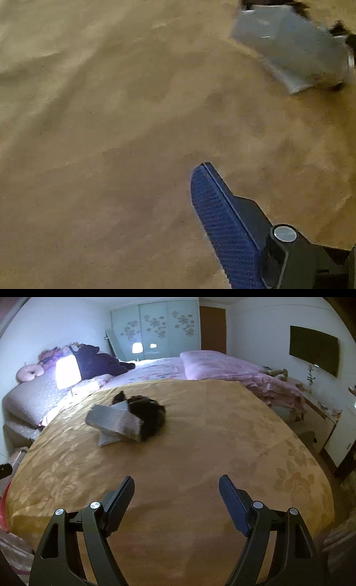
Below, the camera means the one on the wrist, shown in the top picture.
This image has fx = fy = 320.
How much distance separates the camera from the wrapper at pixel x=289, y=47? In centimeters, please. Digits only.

24.9

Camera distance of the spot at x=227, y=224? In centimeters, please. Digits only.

9.6

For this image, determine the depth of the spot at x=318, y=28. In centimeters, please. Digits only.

25.2

